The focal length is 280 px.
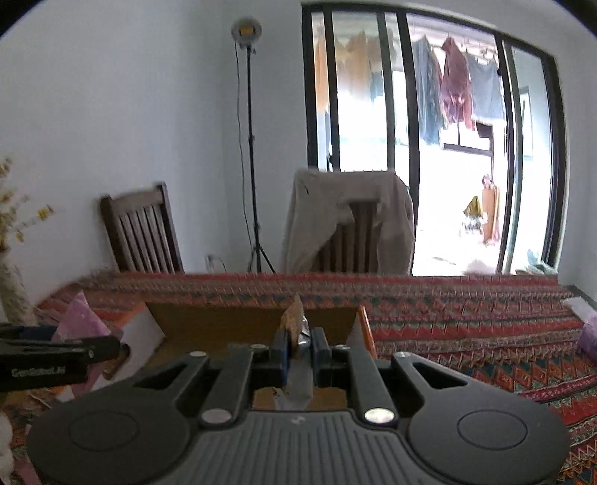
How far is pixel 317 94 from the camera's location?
1669 mm

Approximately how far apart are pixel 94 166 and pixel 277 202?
49.18 inches

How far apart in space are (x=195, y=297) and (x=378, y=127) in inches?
70.29

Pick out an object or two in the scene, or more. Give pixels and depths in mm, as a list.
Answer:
- box [224,317]: 373 mm
- purple pouch [80,323]: 177 mm

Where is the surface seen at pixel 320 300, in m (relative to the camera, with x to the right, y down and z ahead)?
(0.039, 0.057, 0.518)

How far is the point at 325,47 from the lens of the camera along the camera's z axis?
1.51m

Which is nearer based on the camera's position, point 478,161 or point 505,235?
point 505,235

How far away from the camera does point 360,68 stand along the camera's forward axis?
1.71 m

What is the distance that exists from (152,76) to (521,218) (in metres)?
2.73

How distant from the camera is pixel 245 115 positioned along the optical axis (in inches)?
60.19

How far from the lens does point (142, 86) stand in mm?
827

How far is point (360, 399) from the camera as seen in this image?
0.06 m

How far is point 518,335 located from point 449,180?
335.0 centimetres

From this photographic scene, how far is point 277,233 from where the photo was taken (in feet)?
6.12

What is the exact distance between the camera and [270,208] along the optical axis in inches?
71.49

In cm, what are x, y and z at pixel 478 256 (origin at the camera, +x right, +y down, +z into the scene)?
(208.1, -14.7, 274.5)

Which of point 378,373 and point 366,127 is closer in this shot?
point 378,373

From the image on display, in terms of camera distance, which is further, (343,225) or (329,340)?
(343,225)
